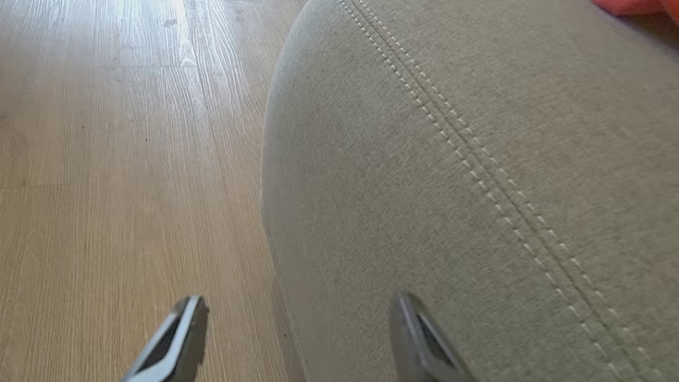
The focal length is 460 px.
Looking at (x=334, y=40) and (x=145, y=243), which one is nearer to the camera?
(x=334, y=40)

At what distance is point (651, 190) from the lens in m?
0.16

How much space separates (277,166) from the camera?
0.34 metres

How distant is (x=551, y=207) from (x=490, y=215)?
0.061ft

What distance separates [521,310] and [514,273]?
0.038 feet

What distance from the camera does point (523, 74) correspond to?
0.20 meters

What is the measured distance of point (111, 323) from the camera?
17.41 inches

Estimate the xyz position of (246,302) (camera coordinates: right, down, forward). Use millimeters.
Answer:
(-101, 122, 488)

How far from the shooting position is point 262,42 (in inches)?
36.10

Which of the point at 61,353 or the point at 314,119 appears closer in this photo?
the point at 314,119

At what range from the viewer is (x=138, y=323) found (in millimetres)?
448

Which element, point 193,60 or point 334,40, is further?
point 193,60

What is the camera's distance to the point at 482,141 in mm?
177

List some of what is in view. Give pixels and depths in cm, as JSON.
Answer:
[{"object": "seat", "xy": [581, 225], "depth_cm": 14.5}]

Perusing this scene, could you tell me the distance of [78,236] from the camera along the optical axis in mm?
512

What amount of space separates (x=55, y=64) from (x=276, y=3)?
497 mm

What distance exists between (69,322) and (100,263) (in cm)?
7.7

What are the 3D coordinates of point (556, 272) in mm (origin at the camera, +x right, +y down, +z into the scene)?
(63, 24, 139)
